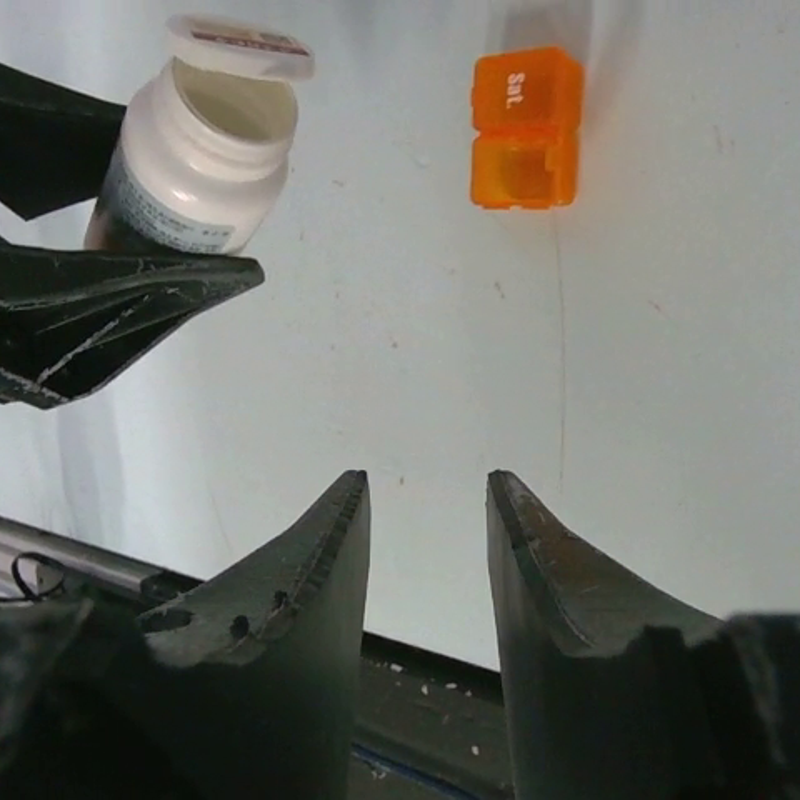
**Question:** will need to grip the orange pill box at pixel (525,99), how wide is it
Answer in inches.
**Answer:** 1.6 in.

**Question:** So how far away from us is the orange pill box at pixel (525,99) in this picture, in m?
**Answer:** 0.272 m.

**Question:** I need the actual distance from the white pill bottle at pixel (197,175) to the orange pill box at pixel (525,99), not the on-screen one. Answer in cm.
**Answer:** 13.4 cm.

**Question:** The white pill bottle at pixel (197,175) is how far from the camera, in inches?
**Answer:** 7.9 in.

